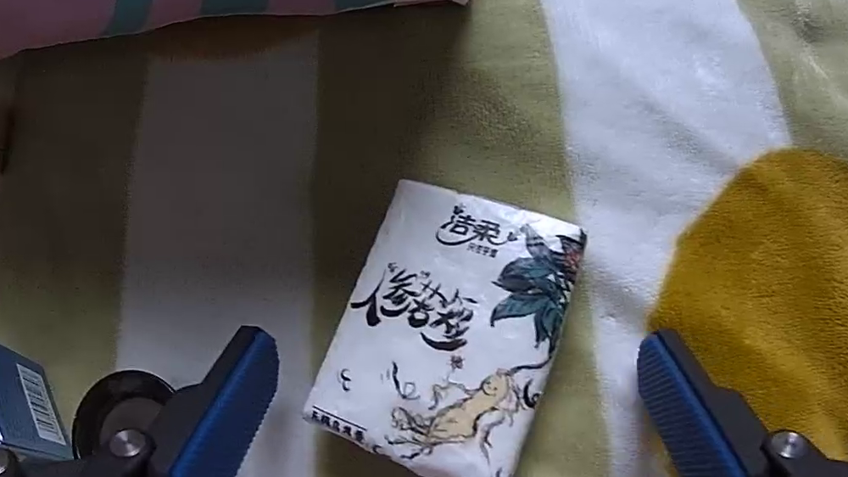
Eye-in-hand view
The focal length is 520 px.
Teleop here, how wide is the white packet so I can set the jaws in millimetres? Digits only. 46
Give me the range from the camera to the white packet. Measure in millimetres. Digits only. 103
